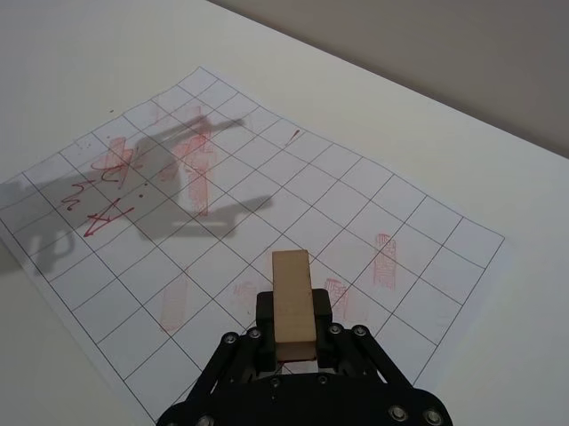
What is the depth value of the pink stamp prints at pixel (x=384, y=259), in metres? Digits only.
0.197
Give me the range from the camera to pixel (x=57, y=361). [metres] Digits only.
0.178
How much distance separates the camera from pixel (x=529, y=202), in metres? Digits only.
0.216
